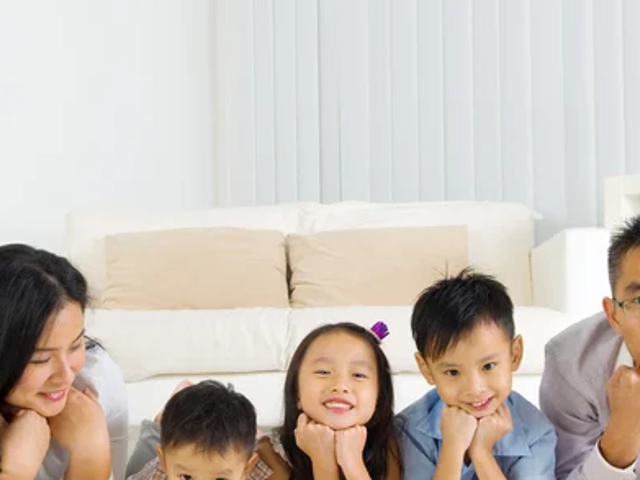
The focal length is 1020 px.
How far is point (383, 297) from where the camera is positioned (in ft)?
9.70

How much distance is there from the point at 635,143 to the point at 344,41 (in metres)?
1.21

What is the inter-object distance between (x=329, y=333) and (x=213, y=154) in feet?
9.30

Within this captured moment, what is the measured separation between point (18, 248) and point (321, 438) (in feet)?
1.70

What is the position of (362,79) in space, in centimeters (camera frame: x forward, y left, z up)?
(402, -17, 63)

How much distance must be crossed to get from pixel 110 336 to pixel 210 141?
6.28 ft

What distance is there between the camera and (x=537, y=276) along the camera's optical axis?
3073 mm

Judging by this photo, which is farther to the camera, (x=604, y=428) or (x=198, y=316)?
(x=198, y=316)

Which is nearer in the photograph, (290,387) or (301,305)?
(290,387)

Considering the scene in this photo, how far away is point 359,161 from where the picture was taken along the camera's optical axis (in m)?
4.02

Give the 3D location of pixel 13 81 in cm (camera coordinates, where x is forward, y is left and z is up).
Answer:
(368, 110, 57)

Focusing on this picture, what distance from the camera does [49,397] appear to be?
1416mm

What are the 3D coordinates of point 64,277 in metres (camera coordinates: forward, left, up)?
(1.44, 0.36, -0.05)

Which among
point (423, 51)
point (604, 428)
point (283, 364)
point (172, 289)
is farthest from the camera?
point (423, 51)

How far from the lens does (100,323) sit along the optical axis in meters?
2.58

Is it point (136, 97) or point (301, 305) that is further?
point (136, 97)

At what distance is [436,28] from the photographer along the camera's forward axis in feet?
12.8

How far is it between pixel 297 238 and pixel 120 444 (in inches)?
63.7

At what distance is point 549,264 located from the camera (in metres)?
2.86

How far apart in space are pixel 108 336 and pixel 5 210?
4.29 ft

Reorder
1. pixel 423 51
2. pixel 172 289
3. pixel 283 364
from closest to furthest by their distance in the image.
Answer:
1. pixel 283 364
2. pixel 172 289
3. pixel 423 51

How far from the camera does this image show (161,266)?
3.01 meters

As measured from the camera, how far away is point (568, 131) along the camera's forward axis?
366 centimetres
